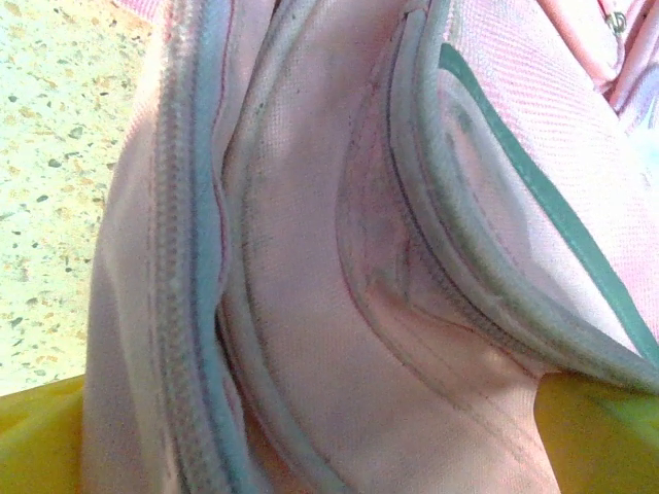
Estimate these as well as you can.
1. What depth does the camera see pixel (29, 157) at?
0.120 m.
2. What depth would a depth sensor at the camera report for pixel (181, 162)?
0.073 m.
3. what depth is pixel (22, 128) at
0.119 m.
4. Does the camera see pixel (281, 244) from a shorter distance than pixel (76, 267)? (yes/no)
Yes.
5. Say the depth of pixel (597, 427).
0.072 m.
6. Estimate how far from the lens pixel (99, 111) is.
0.129 m.
